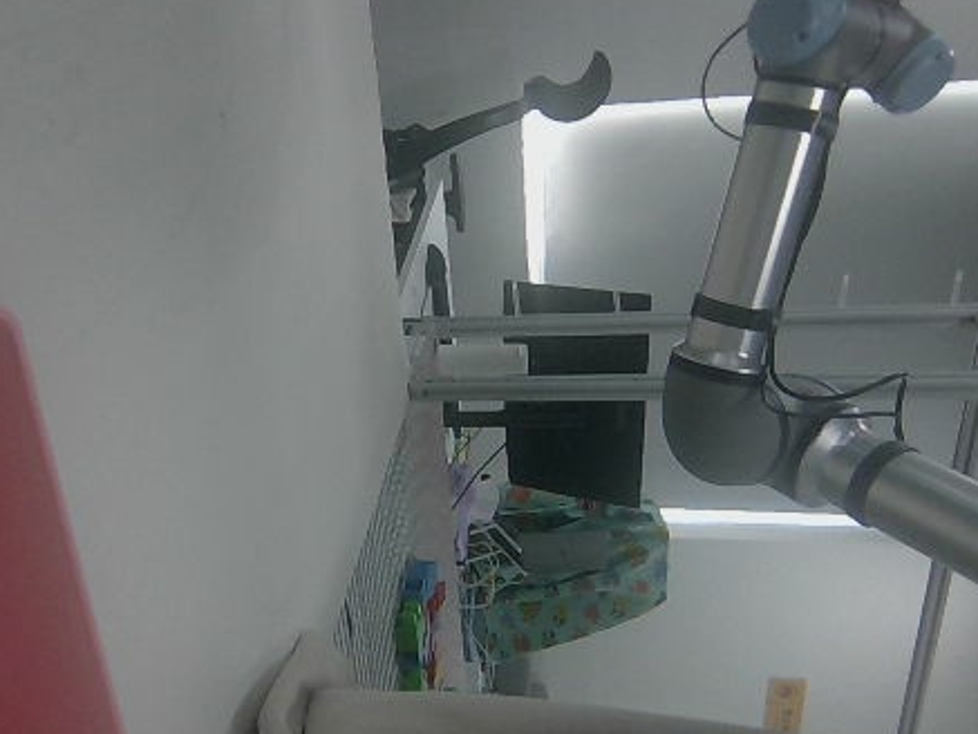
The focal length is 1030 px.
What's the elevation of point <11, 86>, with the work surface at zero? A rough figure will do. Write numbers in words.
zero millimetres

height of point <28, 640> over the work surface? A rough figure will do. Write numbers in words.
seventy-four millimetres

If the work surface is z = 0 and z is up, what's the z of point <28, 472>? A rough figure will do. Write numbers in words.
ninety-four millimetres

